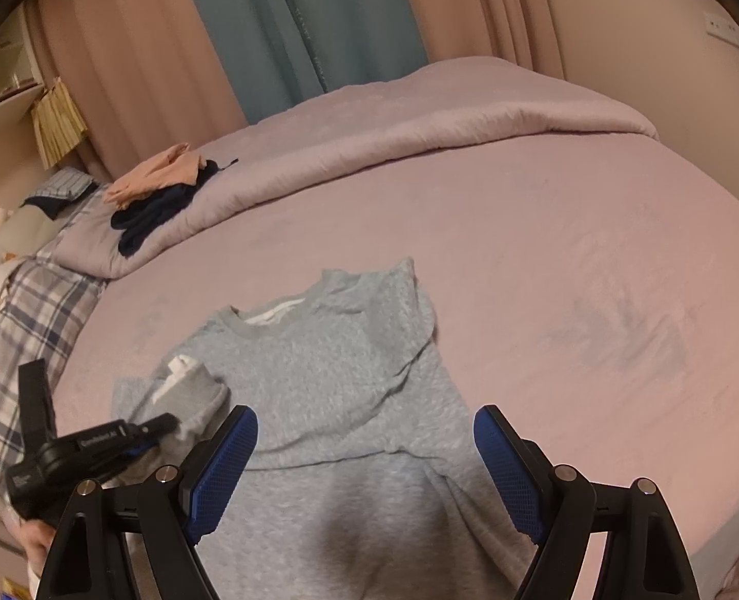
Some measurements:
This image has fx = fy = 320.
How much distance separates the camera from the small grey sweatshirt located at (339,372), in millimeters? Its depth is about 282 millimeters.
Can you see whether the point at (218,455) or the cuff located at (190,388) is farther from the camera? Probably the cuff located at (190,388).
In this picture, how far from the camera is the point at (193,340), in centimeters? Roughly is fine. Depth: 38 centimeters.
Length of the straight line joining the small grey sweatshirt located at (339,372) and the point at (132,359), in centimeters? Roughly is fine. That's roughly 40 centimeters.
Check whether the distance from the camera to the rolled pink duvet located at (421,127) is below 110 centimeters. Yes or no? yes
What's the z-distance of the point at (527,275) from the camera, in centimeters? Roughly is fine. I'd estimate 30 centimeters.
